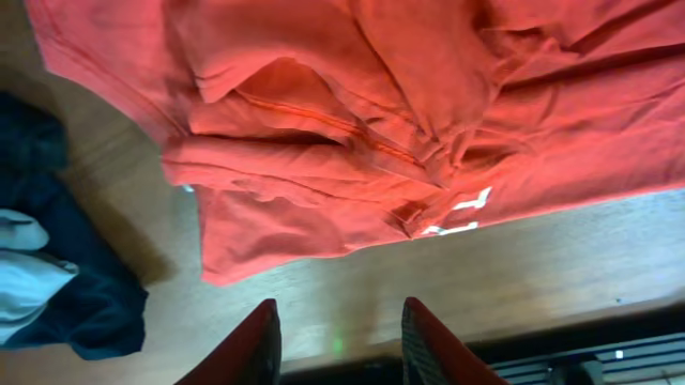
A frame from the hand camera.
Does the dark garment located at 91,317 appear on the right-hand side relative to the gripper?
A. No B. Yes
A
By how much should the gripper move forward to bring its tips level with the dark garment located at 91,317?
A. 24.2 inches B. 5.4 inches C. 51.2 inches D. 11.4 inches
B
